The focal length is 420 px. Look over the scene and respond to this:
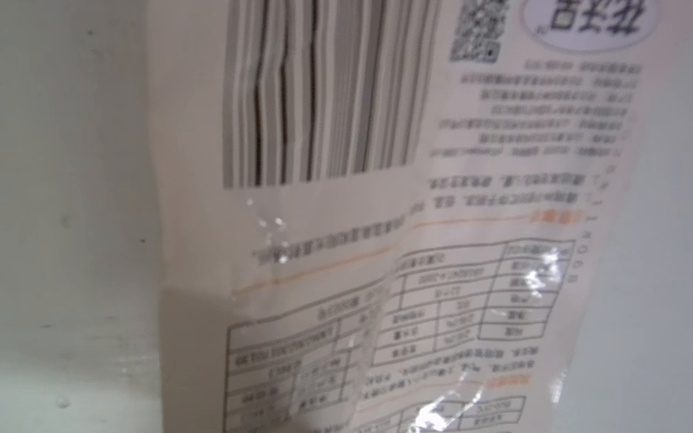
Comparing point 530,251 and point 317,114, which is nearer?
point 317,114

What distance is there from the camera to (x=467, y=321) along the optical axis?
0.110m

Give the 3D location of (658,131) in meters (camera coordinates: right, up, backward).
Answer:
(0.064, 0.016, -0.108)

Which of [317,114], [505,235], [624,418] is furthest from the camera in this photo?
[624,418]

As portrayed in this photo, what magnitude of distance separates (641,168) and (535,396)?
5.8 cm

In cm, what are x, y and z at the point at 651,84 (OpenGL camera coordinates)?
(6.0, 2.5, -10.3)

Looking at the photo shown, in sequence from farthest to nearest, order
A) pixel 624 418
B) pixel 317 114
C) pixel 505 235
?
1. pixel 624 418
2. pixel 505 235
3. pixel 317 114

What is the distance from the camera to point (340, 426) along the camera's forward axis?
3.99 inches

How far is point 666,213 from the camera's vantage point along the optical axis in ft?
0.379

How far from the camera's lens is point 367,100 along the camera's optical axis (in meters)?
0.080

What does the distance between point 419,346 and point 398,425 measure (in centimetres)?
2.3

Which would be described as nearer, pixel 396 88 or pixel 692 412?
pixel 396 88

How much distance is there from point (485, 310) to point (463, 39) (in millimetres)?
59

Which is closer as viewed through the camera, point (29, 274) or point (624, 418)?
point (29, 274)

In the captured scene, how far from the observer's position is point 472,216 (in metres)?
0.101

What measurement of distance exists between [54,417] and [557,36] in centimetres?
13.7

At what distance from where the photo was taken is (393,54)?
8.1cm

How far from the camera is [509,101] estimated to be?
0.095m

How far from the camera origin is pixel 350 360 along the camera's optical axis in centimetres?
9.6

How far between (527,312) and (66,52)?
116 mm

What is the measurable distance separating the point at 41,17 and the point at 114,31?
13 mm

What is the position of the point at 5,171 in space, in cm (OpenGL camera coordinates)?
(-6.8, 0.9, -7.1)

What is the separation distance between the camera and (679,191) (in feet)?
0.375
